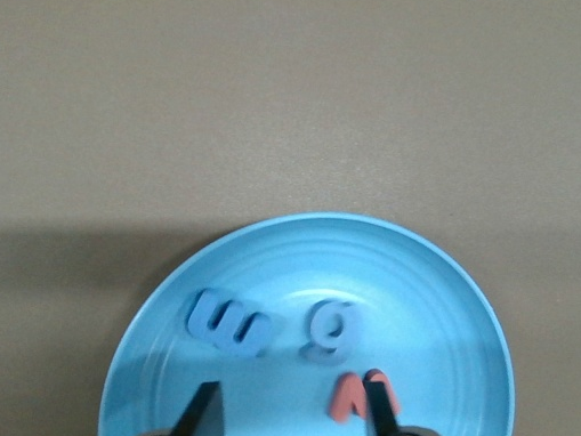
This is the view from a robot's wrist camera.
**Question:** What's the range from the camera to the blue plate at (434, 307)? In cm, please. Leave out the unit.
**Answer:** 22.3

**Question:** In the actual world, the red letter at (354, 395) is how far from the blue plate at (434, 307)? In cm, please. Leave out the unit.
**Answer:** 6.1

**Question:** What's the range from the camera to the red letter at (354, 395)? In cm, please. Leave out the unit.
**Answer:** 21.4

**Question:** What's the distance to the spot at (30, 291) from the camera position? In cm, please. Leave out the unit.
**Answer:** 20.9

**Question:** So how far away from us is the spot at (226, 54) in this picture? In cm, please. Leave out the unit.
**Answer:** 22.0

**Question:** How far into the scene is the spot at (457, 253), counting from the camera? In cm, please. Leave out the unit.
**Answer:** 23.3

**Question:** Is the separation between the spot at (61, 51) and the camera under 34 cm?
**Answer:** Yes.

